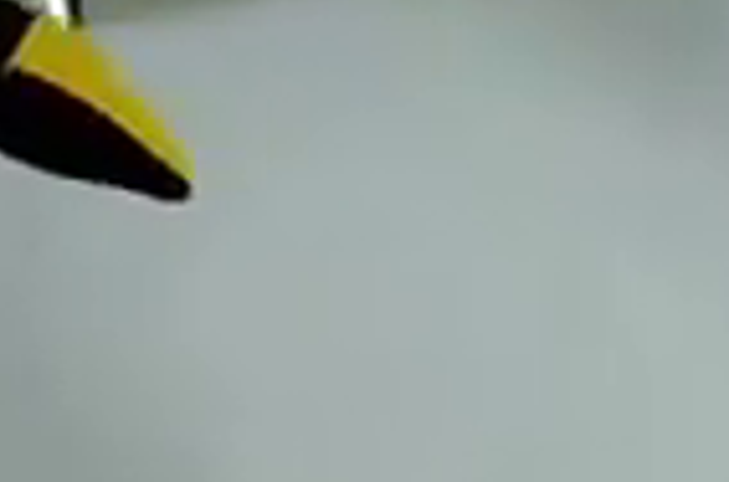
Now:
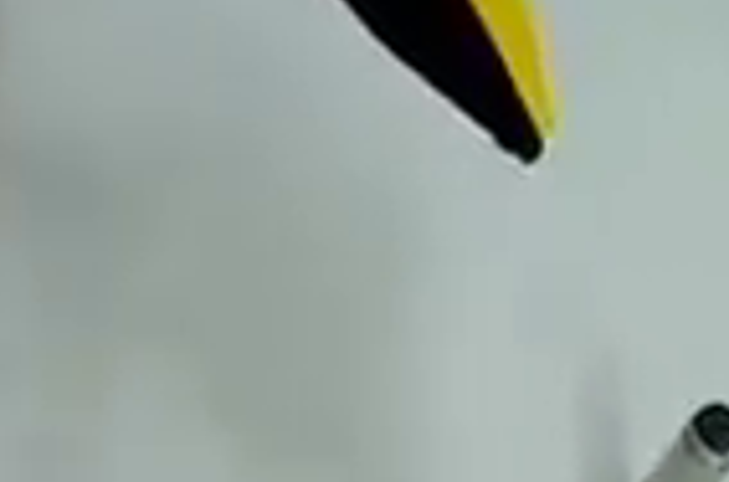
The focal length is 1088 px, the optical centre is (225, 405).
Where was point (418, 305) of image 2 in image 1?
out of view
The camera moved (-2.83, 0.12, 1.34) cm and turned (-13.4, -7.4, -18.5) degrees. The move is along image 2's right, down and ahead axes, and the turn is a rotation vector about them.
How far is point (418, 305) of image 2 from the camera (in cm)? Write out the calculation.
Same point in image 1: out of view, so can't triangulate
Depth by eye ≈ 25.1 cm
